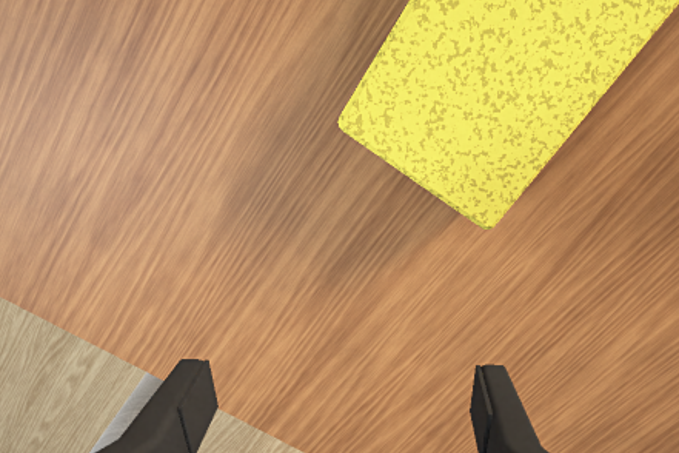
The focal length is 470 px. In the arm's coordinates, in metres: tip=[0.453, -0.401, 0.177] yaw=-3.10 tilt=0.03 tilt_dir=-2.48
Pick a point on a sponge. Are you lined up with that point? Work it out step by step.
Sponge: pixel (515, 51)
Spot straight below the gripper: (361, 220)
Offset right in the picture: about 0.052 m
Offset up in the picture: about 0.070 m
Picture right, in the arm's axes = (cos(yaw), sin(yaw)) = (cos(-3.10), sin(-3.10)) = (-0.999, -0.042)
Picture up, in the arm's axes = (-sin(yaw), cos(yaw)) = (0.042, -0.999)
Move = offset right * picture right + offset up * picture up = 0.052 * (-0.999, -0.042) + 0.070 * (0.042, -0.999) = (-0.049, -0.072) m
New position = tip + move = (0.453, -0.401) + (-0.049, -0.072) = (0.404, -0.473) m
Length of the move = sqrt((-0.049)^2 + (-0.072)^2) = 0.087 m
Lined up (within 0.02 m)? 0.087 >= 0.02, so no
